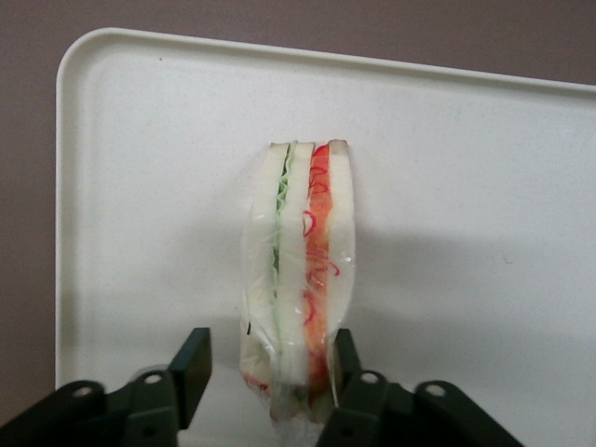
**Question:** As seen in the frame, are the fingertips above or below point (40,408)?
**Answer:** In the frame, the fingertips are above point (40,408).

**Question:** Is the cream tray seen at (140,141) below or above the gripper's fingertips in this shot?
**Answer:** The cream tray seen at (140,141) appears above the gripper's fingertips in the shot.

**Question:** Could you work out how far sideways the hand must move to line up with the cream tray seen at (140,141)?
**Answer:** Maybe 85 millimetres left.

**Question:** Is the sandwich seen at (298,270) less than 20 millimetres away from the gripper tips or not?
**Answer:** No.

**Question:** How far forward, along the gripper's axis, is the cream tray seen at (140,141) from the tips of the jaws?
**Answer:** Something like 72 millimetres.

